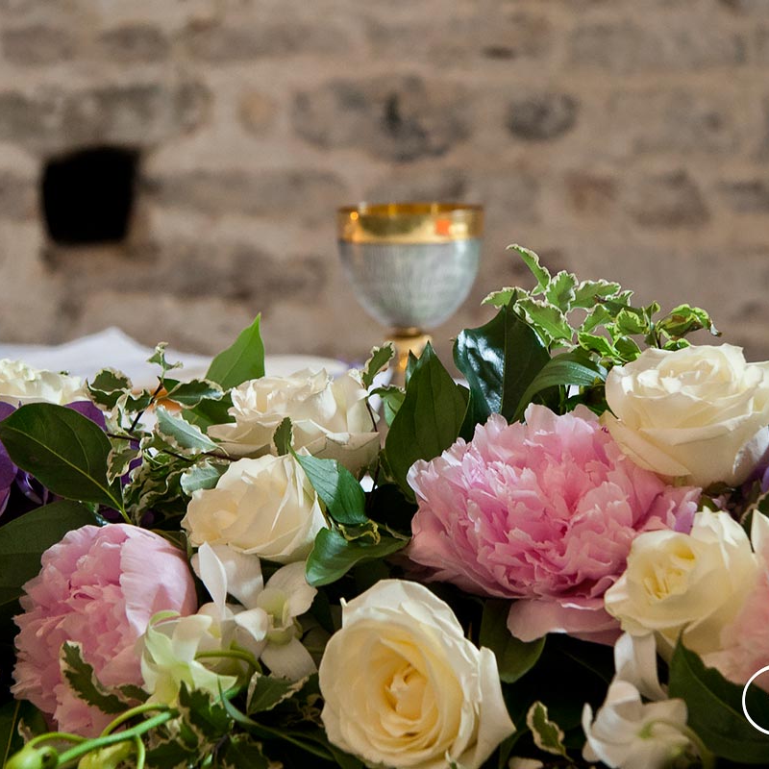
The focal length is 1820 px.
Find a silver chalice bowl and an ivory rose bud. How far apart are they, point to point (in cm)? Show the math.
Silver chalice bowl: pixel (409, 265), depth ≈ 141.7 cm
Ivory rose bud: pixel (695, 411), depth ≈ 73.2 cm
Gap across the image ≈ 15.2 cm
Depth gap = 141.7 − 73.2 = 68.5 cm
Distance = √(gap across the image² + depth gap²) = √(15.2² + 68.5²) = 70.2 cm
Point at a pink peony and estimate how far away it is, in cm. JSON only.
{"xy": [541, 519], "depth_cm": 73.8}
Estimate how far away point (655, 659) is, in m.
0.702
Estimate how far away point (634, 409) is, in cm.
74.0
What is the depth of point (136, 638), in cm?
73.8
